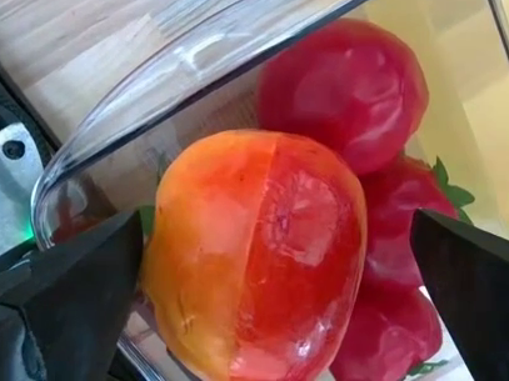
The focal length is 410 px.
Question: How far apart are the fingertips and the orange-red pepper @ (255,257)? [cm]
Answer: 2.1 centimetres

